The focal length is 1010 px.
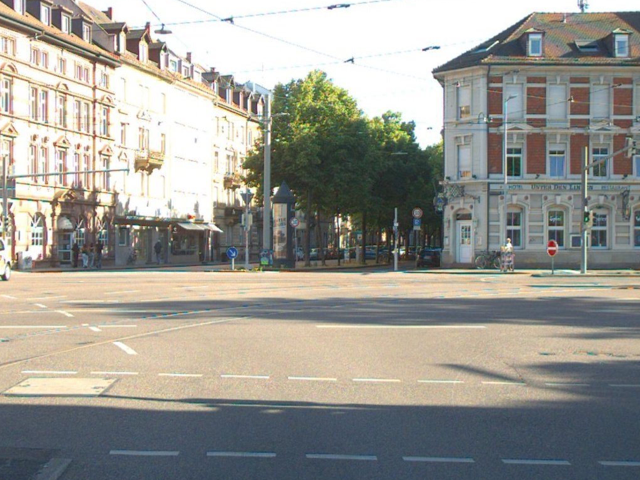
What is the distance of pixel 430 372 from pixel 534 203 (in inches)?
1908

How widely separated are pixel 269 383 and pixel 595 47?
177 feet

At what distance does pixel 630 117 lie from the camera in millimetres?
58857

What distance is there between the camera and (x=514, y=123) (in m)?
58.2

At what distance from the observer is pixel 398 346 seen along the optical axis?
14.0 m

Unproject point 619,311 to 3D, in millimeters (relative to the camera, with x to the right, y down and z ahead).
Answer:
(6012, 1381, 20595)

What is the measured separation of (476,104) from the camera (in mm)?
58719

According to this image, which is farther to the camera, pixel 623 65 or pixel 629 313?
pixel 623 65

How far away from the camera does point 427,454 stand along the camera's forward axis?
724 cm

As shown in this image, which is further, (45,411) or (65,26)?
(65,26)

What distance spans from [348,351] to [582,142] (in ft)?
158

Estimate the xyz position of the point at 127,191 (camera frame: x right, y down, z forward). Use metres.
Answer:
(-15.07, -3.56, 78.08)

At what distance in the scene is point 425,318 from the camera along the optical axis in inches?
737

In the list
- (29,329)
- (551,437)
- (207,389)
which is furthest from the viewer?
(29,329)

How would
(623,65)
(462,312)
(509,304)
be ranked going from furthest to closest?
(623,65) > (509,304) > (462,312)

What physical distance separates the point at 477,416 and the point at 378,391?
4.58 ft

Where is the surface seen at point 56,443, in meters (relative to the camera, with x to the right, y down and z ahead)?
(-1.87, 1.38, 7.10)

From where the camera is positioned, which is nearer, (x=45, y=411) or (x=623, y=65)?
(x=45, y=411)

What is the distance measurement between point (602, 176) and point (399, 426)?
5335 centimetres

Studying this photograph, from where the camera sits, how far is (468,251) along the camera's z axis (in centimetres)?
5942

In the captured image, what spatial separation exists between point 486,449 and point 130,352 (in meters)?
6.27

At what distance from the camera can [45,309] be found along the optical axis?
19749 millimetres

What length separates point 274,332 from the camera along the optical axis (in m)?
15.4
